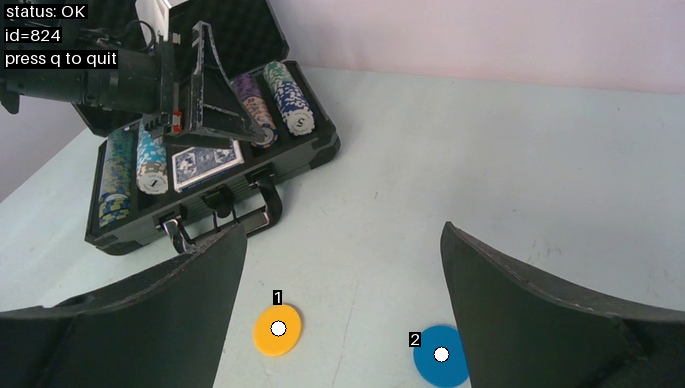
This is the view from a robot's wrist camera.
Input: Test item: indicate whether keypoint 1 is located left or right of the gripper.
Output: left
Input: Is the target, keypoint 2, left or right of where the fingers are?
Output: right
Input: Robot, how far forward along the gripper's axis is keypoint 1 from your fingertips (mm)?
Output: 33 millimetres
